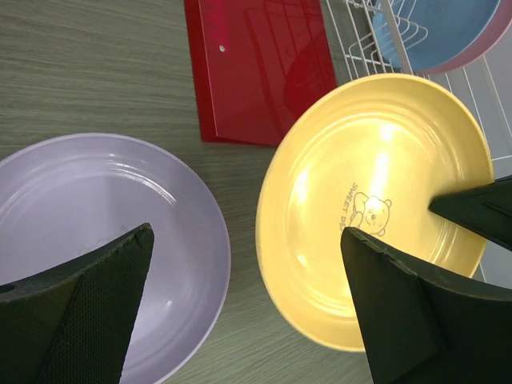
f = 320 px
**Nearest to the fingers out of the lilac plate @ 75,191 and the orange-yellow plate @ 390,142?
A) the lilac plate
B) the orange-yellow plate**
B

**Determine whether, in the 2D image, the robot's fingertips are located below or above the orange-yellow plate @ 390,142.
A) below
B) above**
A

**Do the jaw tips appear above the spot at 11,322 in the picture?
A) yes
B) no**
A

